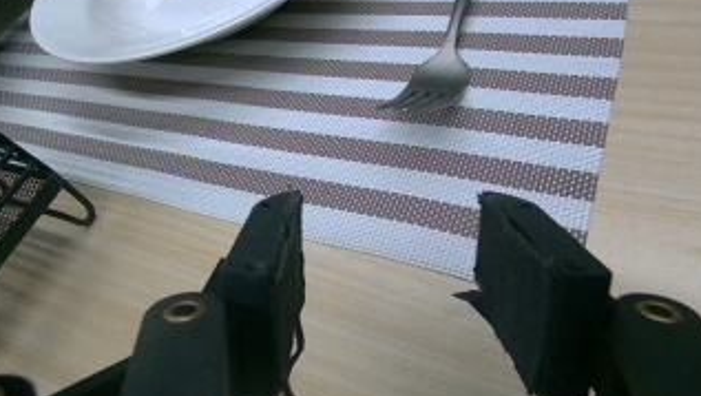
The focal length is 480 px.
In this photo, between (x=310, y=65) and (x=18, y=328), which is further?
(x=310, y=65)

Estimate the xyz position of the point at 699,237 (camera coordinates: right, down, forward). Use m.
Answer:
(0.102, 0.012, 0.140)

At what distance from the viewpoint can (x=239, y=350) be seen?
7.5cm

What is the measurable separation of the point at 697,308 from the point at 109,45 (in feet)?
0.864

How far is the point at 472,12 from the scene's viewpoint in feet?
0.729

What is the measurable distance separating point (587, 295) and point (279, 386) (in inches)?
1.93

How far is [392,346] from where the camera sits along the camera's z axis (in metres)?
0.146

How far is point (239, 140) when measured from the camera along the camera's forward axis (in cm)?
21.4

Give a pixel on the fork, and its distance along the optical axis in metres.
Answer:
[445,54], 0.208 metres

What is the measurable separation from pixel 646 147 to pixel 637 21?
0.215 ft

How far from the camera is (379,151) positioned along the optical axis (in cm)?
18.9

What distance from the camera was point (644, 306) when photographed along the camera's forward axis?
70 millimetres

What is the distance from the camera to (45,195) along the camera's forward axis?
18.0 centimetres

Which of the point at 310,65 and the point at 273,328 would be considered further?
the point at 310,65

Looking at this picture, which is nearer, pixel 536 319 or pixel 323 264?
pixel 536 319

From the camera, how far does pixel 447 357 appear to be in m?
0.140

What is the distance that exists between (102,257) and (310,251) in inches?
3.59

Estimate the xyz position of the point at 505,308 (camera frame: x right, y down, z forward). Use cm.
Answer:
(2.9, 2.1, 8.9)
